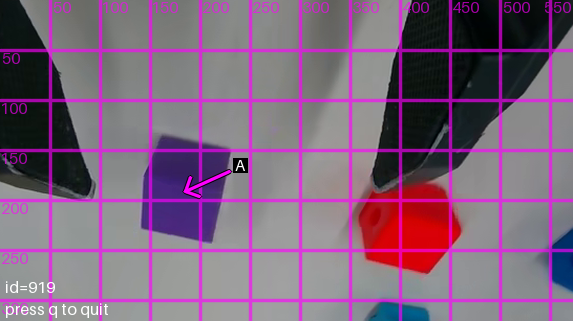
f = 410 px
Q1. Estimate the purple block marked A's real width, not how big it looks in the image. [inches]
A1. 1.1

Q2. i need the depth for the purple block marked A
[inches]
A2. 5.7

